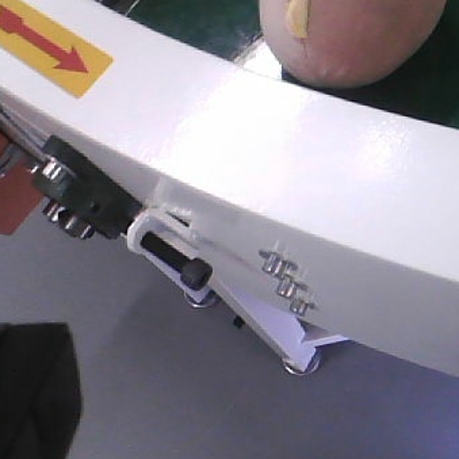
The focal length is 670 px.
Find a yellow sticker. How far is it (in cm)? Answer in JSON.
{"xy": [2, 18], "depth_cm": 32.8}
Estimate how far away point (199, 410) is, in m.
1.043
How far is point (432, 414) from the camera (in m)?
0.985
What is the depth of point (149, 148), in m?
0.281
